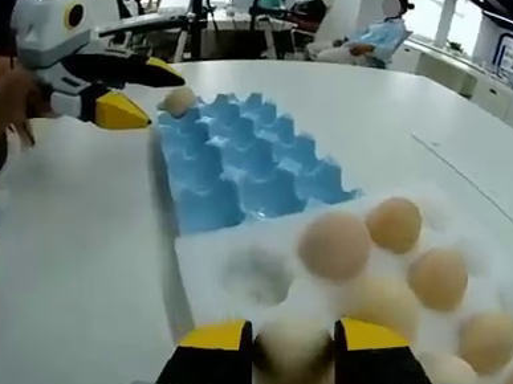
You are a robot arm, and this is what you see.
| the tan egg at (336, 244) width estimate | 4.1 cm |
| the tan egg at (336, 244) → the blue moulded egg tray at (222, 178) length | 10.0 cm |
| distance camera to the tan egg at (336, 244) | 15.5 cm |
